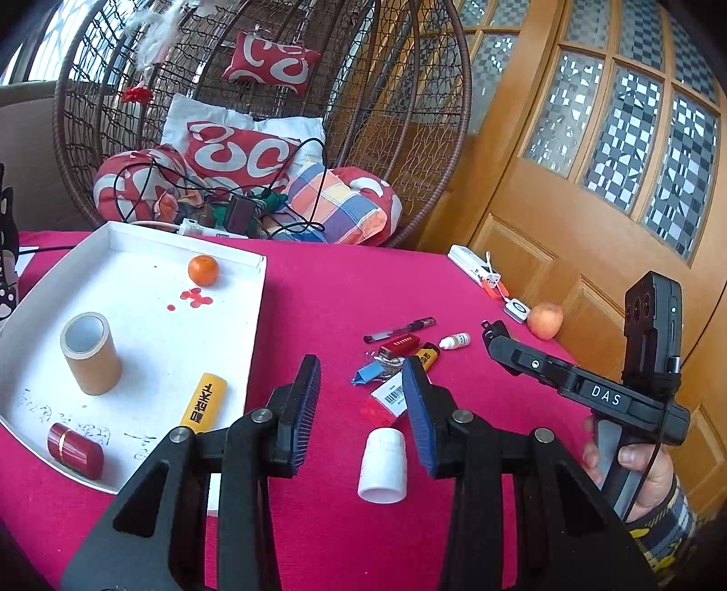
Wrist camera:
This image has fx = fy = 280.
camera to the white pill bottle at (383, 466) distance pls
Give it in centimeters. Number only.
17.9
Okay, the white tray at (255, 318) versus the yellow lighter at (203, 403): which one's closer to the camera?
yellow lighter
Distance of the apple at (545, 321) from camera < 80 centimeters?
yes
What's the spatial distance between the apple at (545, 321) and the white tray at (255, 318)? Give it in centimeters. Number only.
56.3
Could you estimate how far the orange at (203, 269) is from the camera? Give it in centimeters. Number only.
29.7
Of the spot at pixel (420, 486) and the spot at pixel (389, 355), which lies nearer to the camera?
spot at pixel (420, 486)
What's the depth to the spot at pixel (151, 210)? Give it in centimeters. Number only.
36.3
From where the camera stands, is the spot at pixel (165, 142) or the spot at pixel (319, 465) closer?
spot at pixel (319, 465)
